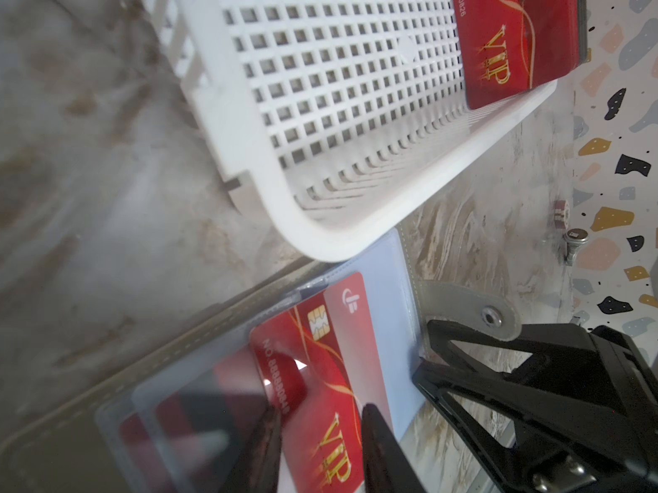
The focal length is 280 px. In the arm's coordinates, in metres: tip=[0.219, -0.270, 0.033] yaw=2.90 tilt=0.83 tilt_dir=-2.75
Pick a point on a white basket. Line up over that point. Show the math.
White basket: pixel (324, 91)
Where the gripper would land: (295, 403)
Offset right in the image ≈ 0.016 m
Offset up in the image ≈ 0.115 m
Image right, in the arm's axes = (cos(yaw), sin(yaw)) = (cos(2.90), sin(2.90)) = (-0.971, 0.239)
Image up, in the arm's axes = (-sin(yaw), cos(yaw)) = (-0.239, -0.971)
Move = offset right × image right + offset up × image up = 0.016 × (-0.971, 0.239) + 0.115 × (-0.239, -0.971) = (-0.043, -0.108) m
Goal = tip + move = (0.219, -0.270) + (-0.043, -0.108) = (0.176, -0.378) m
Length of the move = √((-0.043)² + (-0.108)²) = 0.116 m
Lined up already (within 0.02 m)? 0.116 ≥ 0.02, so no
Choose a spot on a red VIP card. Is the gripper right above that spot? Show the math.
Red VIP card: pixel (315, 351)
Where the gripper would land: (295, 403)
Offset right in the image ≈ 0.010 m
Offset up in the image ≈ 0.016 m
Image right, in the arm's axes = (cos(yaw), sin(yaw)) = (cos(2.90), sin(2.90)) = (-0.971, 0.239)
Image up, in the arm's axes = (-sin(yaw), cos(yaw)) = (-0.239, -0.971)
Move = offset right × image right + offset up × image up = 0.010 × (-0.971, 0.239) + 0.016 × (-0.239, -0.971) = (-0.014, -0.013) m
Goal = tip + move = (0.219, -0.270) + (-0.014, -0.013) = (0.205, -0.283) m
Length of the move = √((-0.014)² + (-0.013)²) = 0.019 m
Lined up (within 0.02 m)? 0.019 < 0.02, so yes
